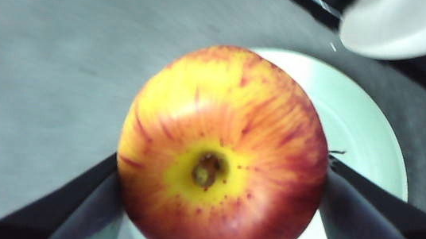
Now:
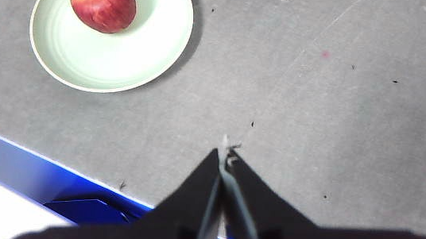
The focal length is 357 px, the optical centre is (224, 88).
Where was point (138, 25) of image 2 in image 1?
hidden
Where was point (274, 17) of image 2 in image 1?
out of view
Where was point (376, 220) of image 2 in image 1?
out of view
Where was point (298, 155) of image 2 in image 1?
out of view
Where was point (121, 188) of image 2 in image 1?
out of view
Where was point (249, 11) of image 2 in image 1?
out of view
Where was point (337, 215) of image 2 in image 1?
out of view
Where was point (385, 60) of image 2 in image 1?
out of view
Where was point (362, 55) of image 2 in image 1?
out of view
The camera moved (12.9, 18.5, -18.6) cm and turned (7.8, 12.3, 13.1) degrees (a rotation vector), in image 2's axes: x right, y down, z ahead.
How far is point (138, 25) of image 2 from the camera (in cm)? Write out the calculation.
Match in image 1: hidden, so can't triangulate
Depth by eye ≈ 46.4 cm
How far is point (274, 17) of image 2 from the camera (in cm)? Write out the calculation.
Match in image 1: out of view, so can't triangulate
Depth by eye ≈ 47.7 cm
